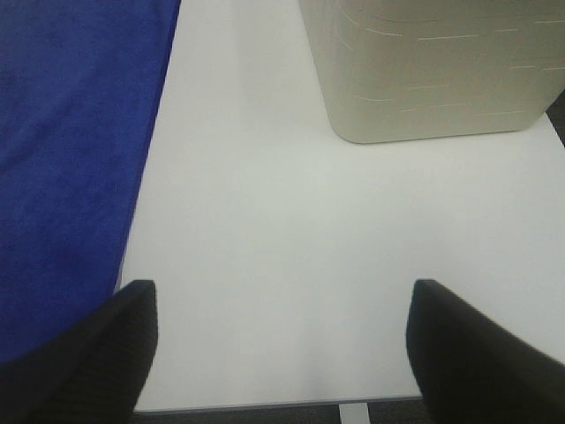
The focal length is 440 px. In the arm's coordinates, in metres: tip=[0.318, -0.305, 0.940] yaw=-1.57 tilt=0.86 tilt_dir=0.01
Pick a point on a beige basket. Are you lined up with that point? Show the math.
Beige basket: pixel (433, 71)
Where the gripper would land if it went straight down: (276, 386)
Gap right in the image ≈ 0.107 m
Gap up in the image ≈ 0.193 m
Image right, in the arm's axes = (cos(yaw), sin(yaw)) = (cos(-1.57), sin(-1.57)) = (0.001, -1.000)
Image up, in the arm's axes = (-sin(yaw), cos(yaw)) = (1.000, 0.001)
Move = gap right × image right + gap up × image up = 0.107 × (0.001, -1.000) + 0.193 × (1.000, 0.001) = (0.193, -0.107) m
New position = tip + move = (0.318, -0.305) + (0.193, -0.107) = (0.511, -0.412) m
Length of the move = √(0.193² + (-0.107)²) = 0.221 m
Lined up (within 0.02 m)? 0.221 ≥ 0.02, so no
